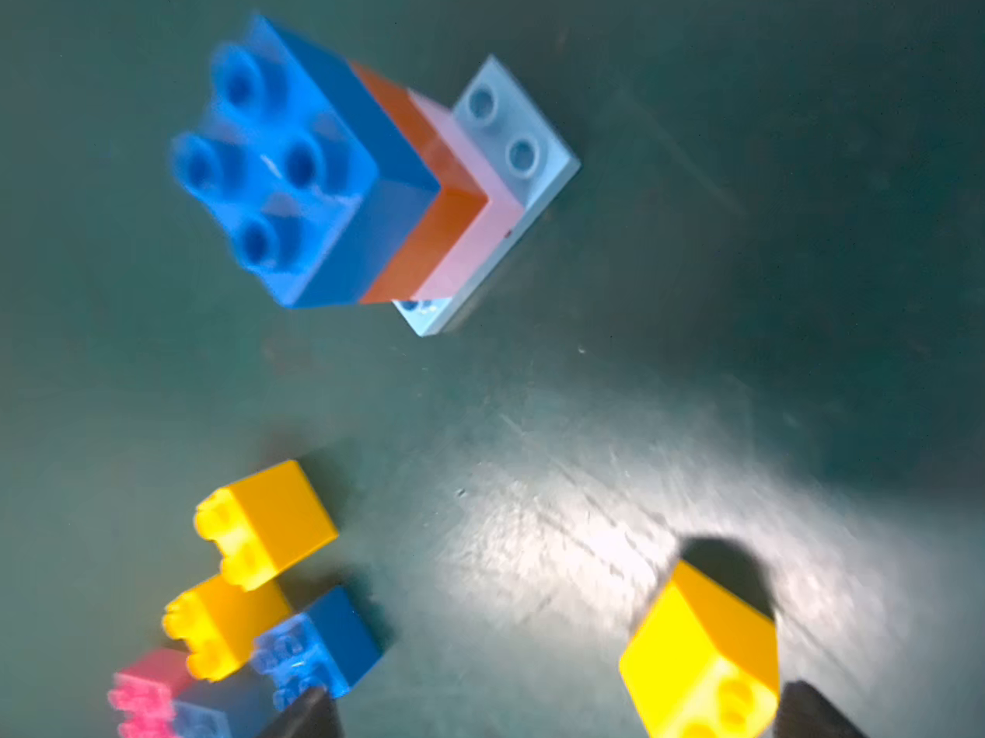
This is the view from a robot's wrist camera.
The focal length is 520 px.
If the robot collected items in top-down order as shown in the photo, which of the blue brick at (x=298, y=161) or the small yellow studded plastic brick at (x=215, y=617) would be collected earlier?
The blue brick.

If you stood in front of the camera looking at it, would the small yellow studded plastic brick at (x=215, y=617) be on your right?
Yes.

Reading the photo left to right like a line of English text, do you come to the blue brick at (x=298, y=161) after or before the photo's centre?
Before.

Flicking between left and right images of a stereo camera here, which would appear to jump less: the blue brick at (x=298, y=161) or the small yellow studded plastic brick at (x=215, y=617)?
The small yellow studded plastic brick.

